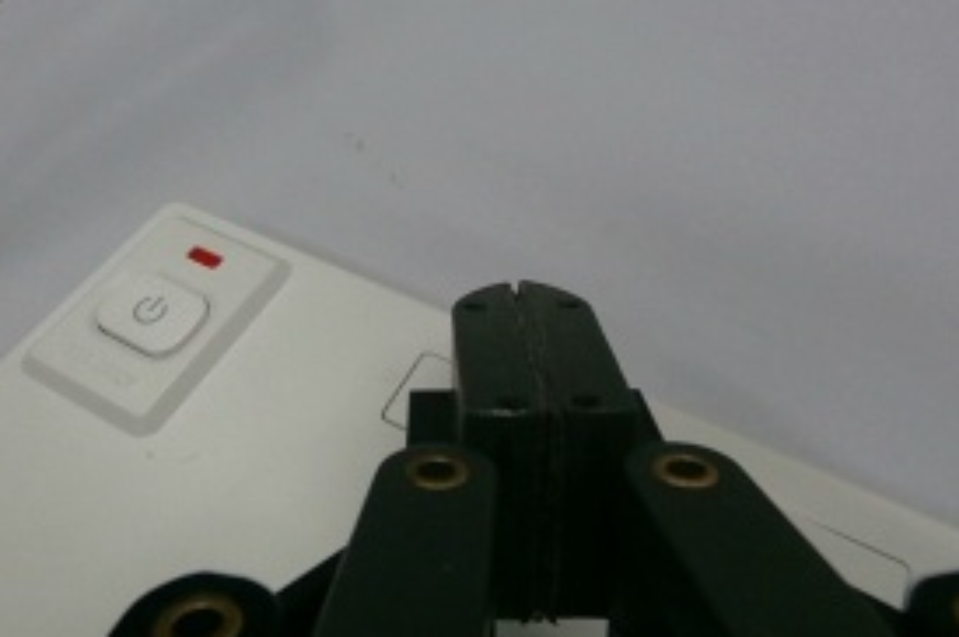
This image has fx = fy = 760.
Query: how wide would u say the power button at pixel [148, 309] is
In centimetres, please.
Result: About 1.3 cm across.
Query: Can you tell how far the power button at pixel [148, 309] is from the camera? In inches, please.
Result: Somewhere near 5.0 in.
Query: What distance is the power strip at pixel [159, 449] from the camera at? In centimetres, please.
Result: Looks like 11.2 cm.
